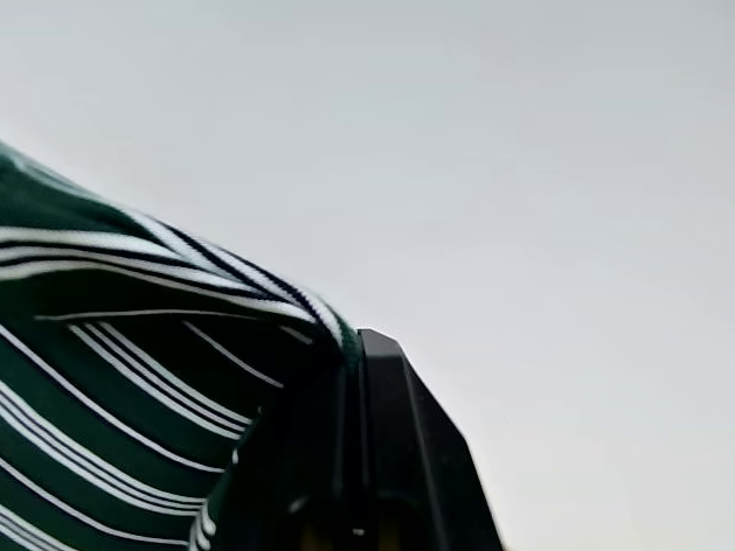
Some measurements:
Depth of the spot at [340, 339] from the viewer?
The distance between the camera and the spot at [340, 339] comes out to 70 millimeters.
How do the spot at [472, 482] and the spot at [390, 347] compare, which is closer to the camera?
Comparing the spot at [472, 482] and the spot at [390, 347], the smaller distance from the camera belongs to the spot at [472, 482].
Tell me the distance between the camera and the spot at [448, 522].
The range from the camera to the spot at [448, 522] is 47 millimeters.
